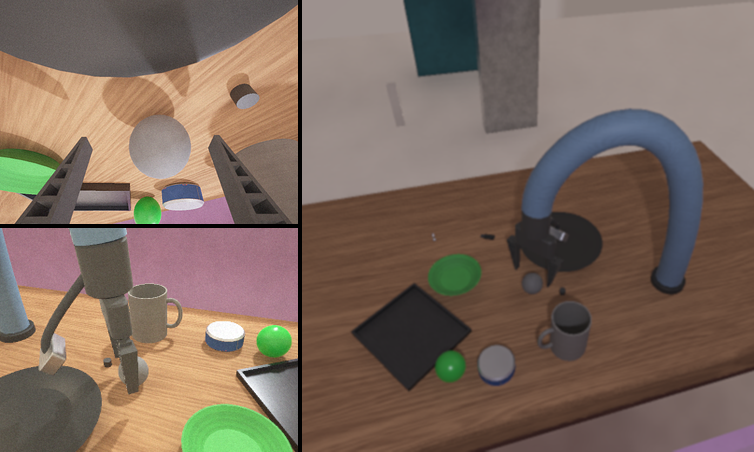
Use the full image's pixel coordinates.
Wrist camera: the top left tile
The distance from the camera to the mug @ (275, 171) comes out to 6 inches.
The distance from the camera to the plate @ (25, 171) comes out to 9 inches.
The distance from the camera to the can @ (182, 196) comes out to 10 inches.
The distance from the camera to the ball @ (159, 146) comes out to 4 inches.
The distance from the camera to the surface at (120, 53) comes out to 3 inches.
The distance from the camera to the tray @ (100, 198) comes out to 14 inches.
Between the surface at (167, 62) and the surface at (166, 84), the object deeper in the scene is the surface at (166, 84).
